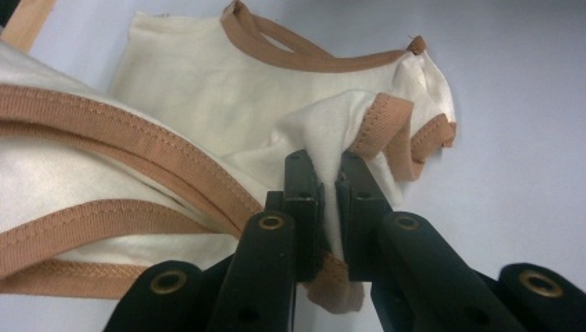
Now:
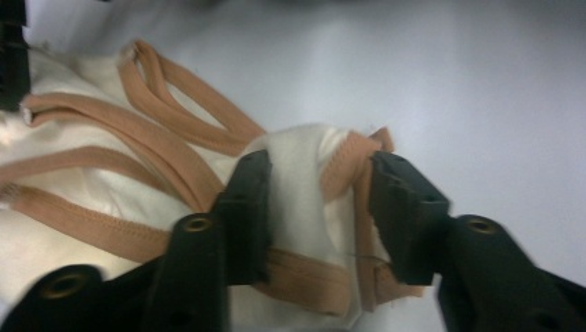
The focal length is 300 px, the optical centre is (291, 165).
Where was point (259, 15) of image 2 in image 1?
out of view
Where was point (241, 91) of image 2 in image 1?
[308, 31]
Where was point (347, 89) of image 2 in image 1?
[390, 21]
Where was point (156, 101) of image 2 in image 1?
[247, 43]
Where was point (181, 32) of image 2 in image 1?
out of view
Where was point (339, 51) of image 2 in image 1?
out of view
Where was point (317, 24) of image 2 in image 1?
out of view
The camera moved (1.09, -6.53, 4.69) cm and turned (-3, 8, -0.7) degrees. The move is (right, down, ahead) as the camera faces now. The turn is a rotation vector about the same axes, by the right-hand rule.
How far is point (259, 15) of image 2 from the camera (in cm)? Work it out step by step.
Same point in image 1: out of view, so can't triangulate
Depth ~ 16.9 cm
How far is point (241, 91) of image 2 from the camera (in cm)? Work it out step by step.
Same point in image 1: (308, 31)
Lens distortion: small
Without the rotation = (308, 31) rotated by (3, -8, 0.7) degrees = (268, 11)
Shift in y = 11 - 91 = -80 px
Pixels from centre = 11 - 165 = -154 px
Depth = (focal length * move down - pixels from centre * move ahead) / shift = (300 * (-6.53) - (-154) * 4.69) / (-80) = (-1959 - (-722.26)) / (-80) = -1236.74 / (-80) = 15.5 cm
